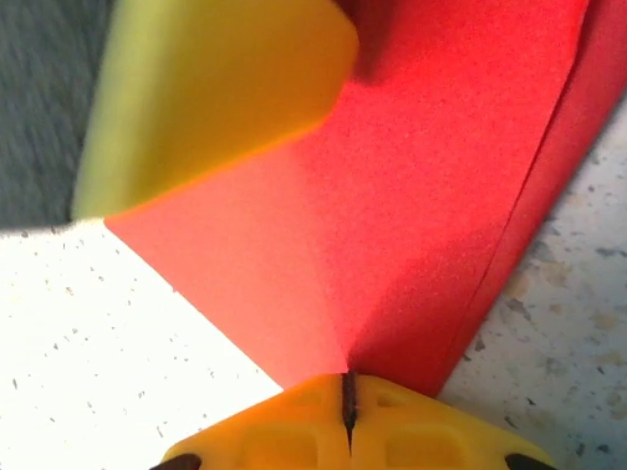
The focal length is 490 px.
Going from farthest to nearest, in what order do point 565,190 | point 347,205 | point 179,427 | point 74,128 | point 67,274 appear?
1. point 67,274
2. point 179,427
3. point 347,205
4. point 565,190
5. point 74,128

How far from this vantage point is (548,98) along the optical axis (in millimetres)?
61

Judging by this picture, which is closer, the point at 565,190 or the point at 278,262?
the point at 565,190

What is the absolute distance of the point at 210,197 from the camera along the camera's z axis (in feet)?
0.348

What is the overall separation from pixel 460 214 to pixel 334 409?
36mm

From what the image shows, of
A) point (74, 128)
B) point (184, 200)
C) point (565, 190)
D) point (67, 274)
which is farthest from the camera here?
point (67, 274)

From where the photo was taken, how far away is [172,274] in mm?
122

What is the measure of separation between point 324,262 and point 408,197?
0.073ft

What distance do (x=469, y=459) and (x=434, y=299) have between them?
2.5 cm

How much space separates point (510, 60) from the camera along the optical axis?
0.206 feet

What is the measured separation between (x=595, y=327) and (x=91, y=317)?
5.49 inches

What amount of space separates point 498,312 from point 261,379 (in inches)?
2.30

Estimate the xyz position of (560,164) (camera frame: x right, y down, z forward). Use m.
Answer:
(0.033, -0.009, 0.063)

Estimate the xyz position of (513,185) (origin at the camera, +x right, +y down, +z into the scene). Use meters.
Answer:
(0.028, -0.007, 0.067)

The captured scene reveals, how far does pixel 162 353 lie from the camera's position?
0.134m

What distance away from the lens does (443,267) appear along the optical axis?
0.076m

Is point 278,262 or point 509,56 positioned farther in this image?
point 278,262

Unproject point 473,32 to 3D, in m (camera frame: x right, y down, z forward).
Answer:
(0.022, -0.028, 0.065)

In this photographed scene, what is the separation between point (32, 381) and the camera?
0.633 ft

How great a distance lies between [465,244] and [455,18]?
3.3 centimetres

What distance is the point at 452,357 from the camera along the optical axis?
0.079 meters

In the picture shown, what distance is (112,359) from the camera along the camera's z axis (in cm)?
15.1

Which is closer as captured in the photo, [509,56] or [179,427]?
[509,56]
